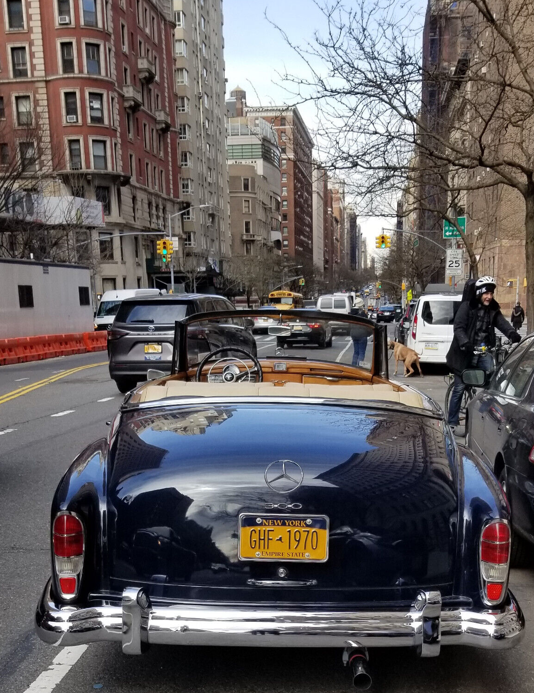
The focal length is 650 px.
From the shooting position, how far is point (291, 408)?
315 cm

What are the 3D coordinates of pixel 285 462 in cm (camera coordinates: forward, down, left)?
(263, 46, -7)

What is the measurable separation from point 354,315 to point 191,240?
228ft

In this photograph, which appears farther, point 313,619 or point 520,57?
point 520,57

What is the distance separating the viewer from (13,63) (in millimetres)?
49724

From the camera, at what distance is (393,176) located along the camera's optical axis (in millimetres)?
12697

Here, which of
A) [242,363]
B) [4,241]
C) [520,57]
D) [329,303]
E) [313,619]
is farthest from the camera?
[4,241]

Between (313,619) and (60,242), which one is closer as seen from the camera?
(313,619)

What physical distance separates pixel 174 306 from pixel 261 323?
6.89 meters

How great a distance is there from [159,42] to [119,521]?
68.0 m

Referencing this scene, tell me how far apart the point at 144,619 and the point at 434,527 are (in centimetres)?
116

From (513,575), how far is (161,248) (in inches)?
1559

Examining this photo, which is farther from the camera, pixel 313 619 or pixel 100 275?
pixel 100 275

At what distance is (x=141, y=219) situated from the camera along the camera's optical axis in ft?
186

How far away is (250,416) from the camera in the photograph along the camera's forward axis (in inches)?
120

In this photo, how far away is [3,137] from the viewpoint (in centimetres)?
3158

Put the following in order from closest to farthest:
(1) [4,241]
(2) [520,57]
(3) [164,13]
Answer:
(2) [520,57]
(1) [4,241]
(3) [164,13]

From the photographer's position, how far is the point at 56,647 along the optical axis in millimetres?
3343

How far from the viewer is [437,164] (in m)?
13.3

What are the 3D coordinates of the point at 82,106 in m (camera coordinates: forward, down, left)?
(49.05, -18.05, 13.83)

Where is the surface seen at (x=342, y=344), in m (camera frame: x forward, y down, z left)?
(4.81, -0.01, -0.55)

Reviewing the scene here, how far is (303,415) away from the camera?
10.1 ft

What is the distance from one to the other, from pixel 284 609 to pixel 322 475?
522mm
